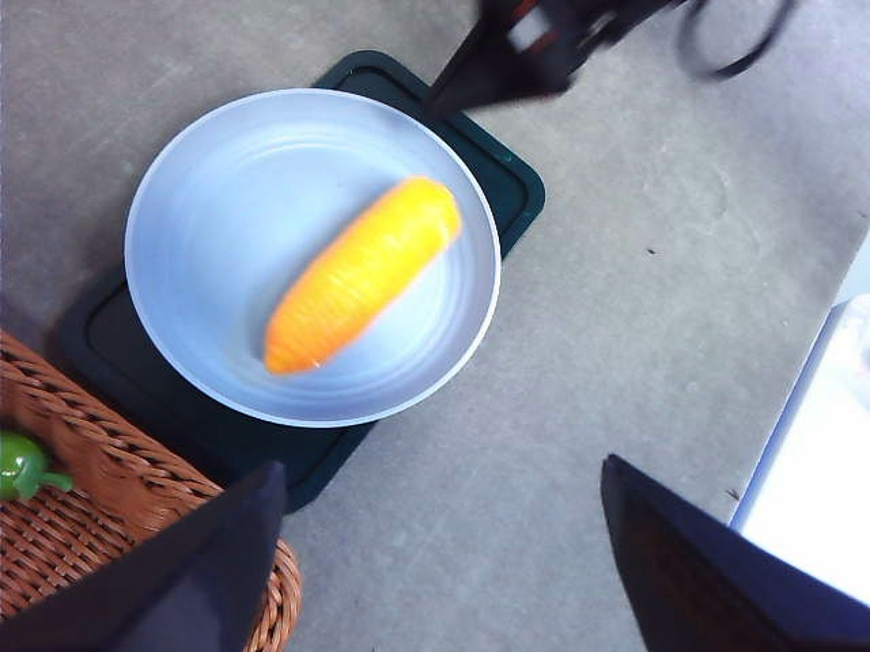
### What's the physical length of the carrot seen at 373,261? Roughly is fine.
15 cm

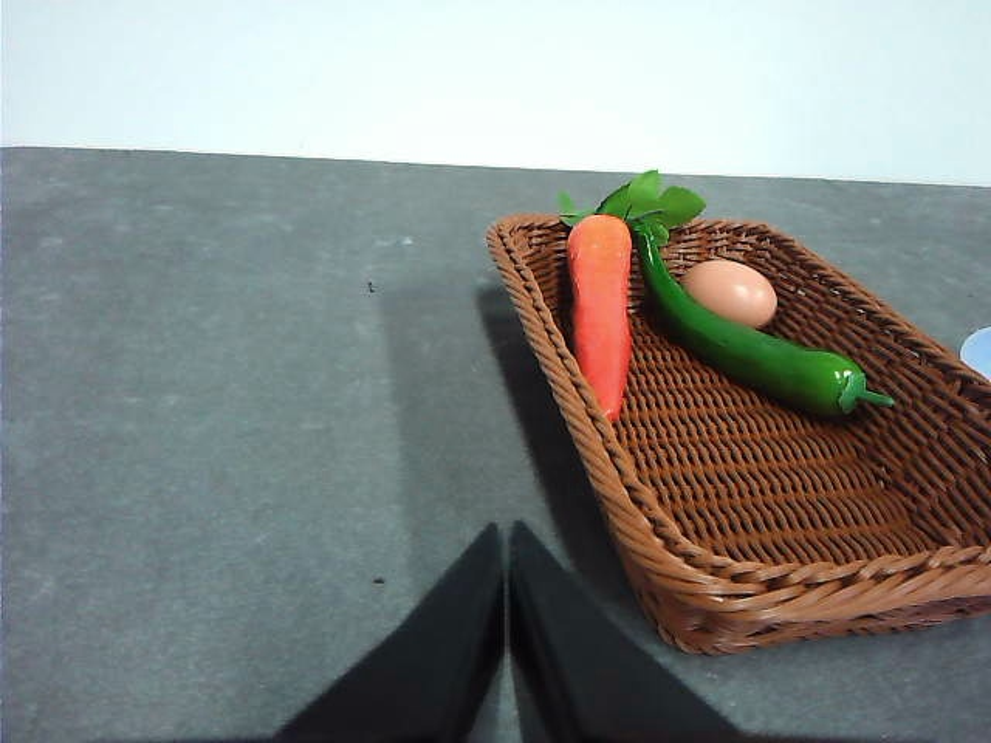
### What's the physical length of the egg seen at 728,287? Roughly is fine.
6 cm

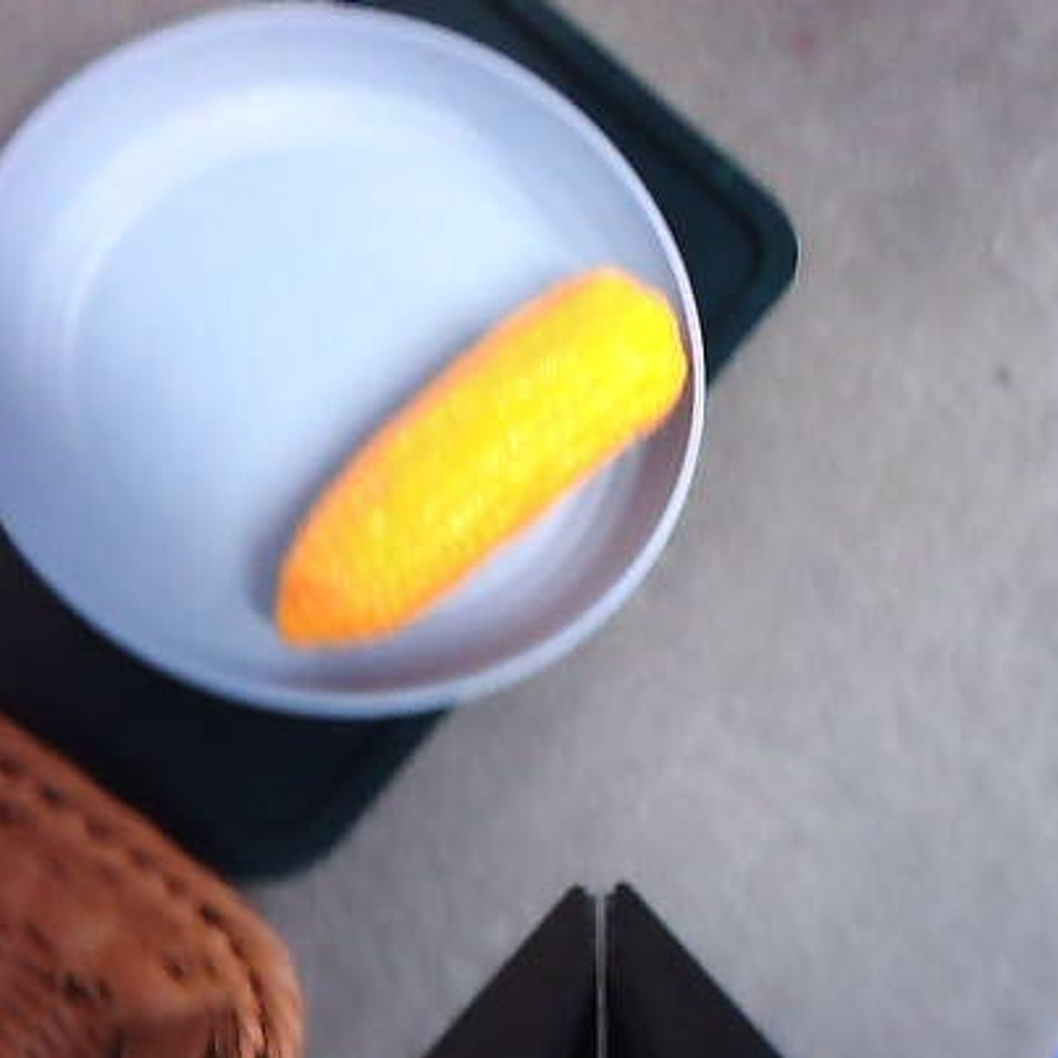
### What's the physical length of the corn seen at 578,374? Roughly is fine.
14 cm

